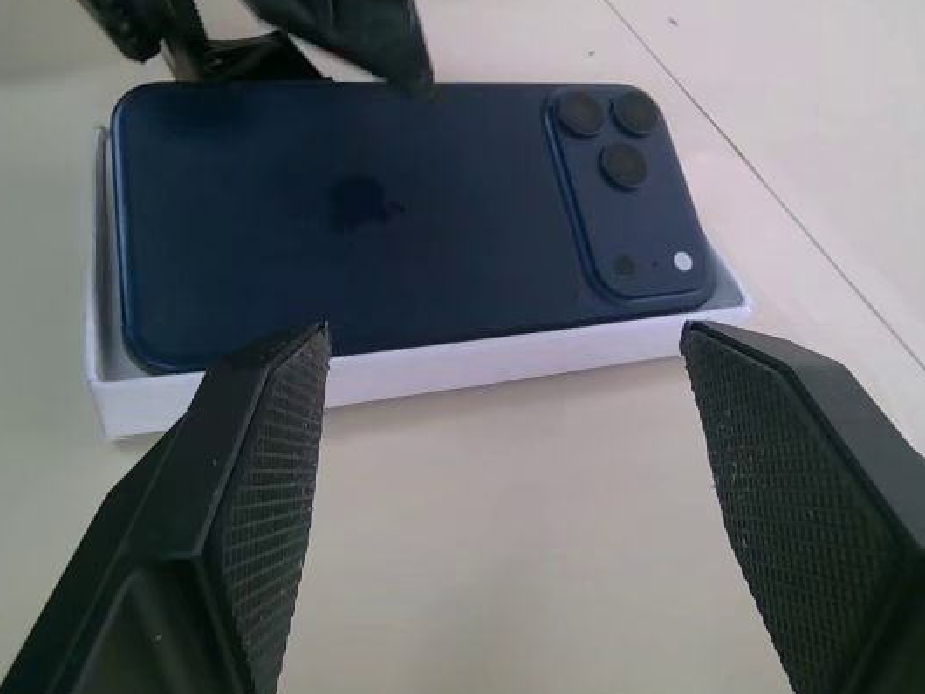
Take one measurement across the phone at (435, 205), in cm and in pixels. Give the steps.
True size ≈ 15.5 cm
Edges: (118, 232), (686, 184)
Size in pixels = √((686 - 118)² + (232 - 184)²) = 570 px
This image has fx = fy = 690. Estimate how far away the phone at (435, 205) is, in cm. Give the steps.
Depth = focal length · true size / size in pixels = 690 · 15.5 / 570 = 18.8 cm
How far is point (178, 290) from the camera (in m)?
0.150
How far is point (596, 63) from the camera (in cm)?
32.2
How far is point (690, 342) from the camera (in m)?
0.100
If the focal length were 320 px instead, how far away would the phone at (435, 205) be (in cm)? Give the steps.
Depth = focal length · true size / size in pixels = 320 · 15.5 / 570 = 8.7 cm
